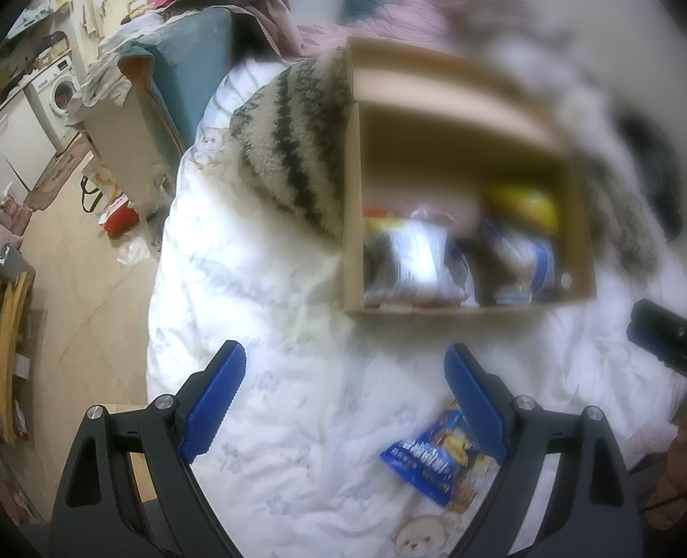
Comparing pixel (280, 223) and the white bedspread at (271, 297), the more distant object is pixel (280, 223).
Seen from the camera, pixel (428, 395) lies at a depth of 24 cm.
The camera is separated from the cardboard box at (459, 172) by 31 cm.
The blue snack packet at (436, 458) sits 18 cm from the camera.
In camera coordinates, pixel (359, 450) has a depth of 21 cm.
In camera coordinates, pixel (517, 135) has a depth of 22 cm.
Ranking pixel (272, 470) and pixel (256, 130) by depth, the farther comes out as pixel (256, 130).
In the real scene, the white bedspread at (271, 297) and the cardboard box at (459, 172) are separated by 27 cm, point to point.
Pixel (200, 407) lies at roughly 7 cm from the camera.
